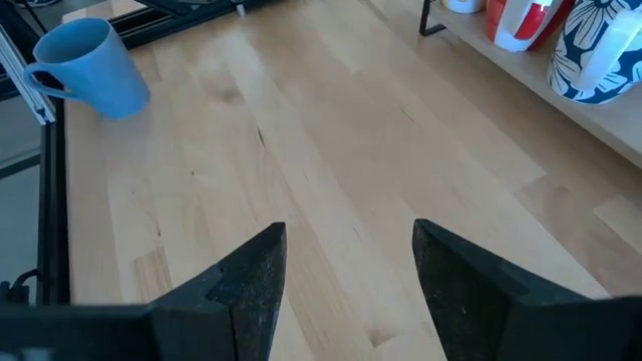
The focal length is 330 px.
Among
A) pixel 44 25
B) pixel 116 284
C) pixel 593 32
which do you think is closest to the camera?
pixel 593 32

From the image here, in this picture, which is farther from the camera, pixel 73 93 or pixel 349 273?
pixel 73 93

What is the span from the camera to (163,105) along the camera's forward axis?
0.441 m

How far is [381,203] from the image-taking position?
328 mm

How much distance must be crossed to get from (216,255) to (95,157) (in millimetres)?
224

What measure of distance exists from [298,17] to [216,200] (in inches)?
13.18

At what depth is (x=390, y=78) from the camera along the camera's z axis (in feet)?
1.385

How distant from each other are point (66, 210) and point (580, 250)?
528mm

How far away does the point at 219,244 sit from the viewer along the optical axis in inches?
12.75

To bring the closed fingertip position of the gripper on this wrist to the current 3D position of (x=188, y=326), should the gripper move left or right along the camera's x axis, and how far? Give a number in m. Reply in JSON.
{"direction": "left", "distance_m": 0.027}

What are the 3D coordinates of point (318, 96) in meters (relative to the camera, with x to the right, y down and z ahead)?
(-0.003, -0.109, 0.418)

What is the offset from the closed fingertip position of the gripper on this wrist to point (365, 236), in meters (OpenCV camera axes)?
(0.032, 0.033, 0.203)

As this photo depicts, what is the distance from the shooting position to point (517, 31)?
0.328 metres

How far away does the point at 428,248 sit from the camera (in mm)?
94

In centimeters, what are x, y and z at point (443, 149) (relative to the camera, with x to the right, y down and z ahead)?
(13.4, -3.5, 35.5)

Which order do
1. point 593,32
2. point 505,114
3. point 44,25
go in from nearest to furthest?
point 593,32, point 505,114, point 44,25

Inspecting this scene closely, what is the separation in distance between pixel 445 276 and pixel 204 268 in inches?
10.81

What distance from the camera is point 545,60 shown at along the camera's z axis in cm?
34.5

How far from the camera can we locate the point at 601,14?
0.827ft

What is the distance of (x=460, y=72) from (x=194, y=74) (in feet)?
1.201

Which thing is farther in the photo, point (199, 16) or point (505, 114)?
point (199, 16)

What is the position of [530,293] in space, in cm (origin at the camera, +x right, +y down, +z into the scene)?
(4.0, 2.1, 6.2)

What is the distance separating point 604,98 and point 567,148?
5.8cm

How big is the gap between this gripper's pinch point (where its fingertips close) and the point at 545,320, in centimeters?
6.1

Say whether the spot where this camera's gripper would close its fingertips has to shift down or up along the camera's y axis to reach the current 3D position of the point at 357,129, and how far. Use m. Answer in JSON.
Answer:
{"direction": "up", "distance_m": 0.079}

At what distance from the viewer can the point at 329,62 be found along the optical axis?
45.2 centimetres
